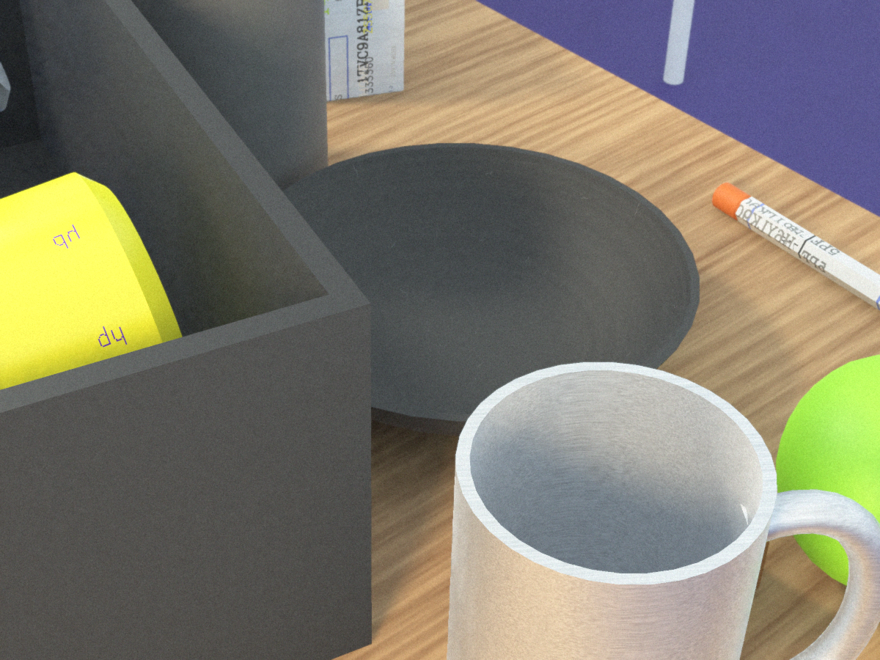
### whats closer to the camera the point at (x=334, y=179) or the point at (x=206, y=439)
The point at (x=206, y=439).

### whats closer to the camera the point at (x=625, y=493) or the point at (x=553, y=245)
The point at (x=625, y=493).

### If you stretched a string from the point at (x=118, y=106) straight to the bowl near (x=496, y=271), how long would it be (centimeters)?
About 15.0cm.

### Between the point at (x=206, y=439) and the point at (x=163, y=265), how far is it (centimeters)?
About 15.3cm.

